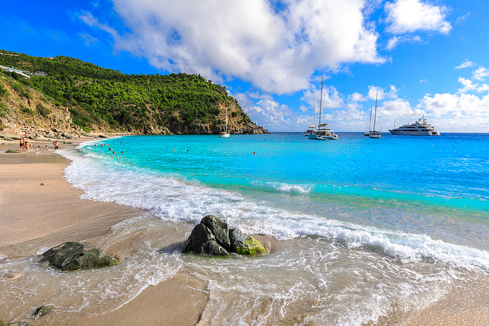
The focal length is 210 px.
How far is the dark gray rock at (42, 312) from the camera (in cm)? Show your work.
Endpoints: (32, 315), (50, 306)
Real span: about 28.4 cm
Span in pixels = sqrt((50 - 32)^2 + (315 - 306)^2) = 20 px
Depth = focal length * real span / span in pixels = 210 * 28.4 / 20 = 298.2 cm
